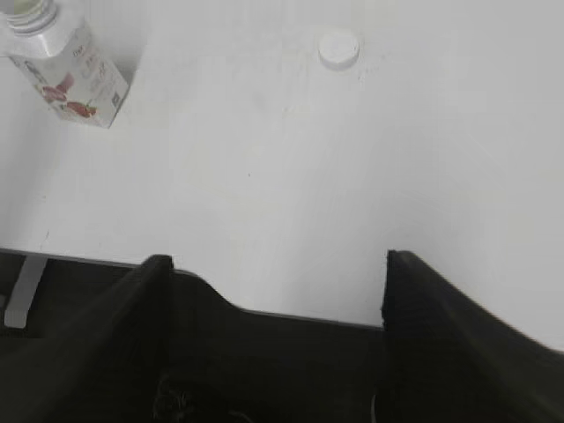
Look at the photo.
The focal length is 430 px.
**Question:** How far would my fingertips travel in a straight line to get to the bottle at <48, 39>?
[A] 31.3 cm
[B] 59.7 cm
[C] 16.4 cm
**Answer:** A

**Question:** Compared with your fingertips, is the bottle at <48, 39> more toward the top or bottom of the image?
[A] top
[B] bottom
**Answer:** A

